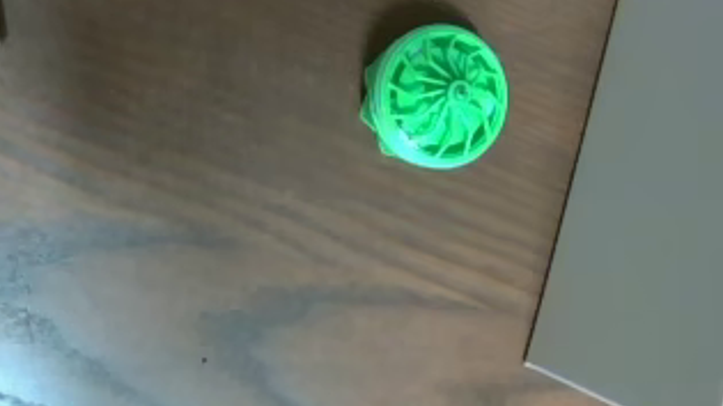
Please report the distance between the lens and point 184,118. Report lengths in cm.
26.8
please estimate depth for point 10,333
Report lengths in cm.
25.0
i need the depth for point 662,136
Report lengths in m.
0.276
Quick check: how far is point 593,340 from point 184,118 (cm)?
16.8
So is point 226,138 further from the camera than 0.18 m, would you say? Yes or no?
yes
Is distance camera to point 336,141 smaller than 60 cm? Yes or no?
yes
